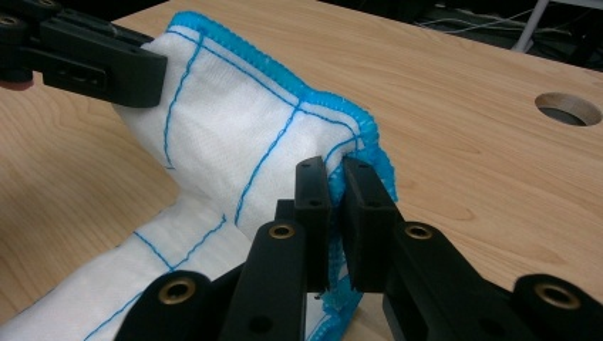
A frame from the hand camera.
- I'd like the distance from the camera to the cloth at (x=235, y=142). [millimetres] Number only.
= 109
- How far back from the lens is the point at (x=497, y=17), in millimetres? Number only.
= 1735
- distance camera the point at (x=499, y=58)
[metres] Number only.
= 0.34
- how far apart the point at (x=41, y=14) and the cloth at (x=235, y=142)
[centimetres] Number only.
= 8
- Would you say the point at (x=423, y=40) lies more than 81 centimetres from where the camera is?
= no
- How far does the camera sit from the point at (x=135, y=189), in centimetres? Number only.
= 23
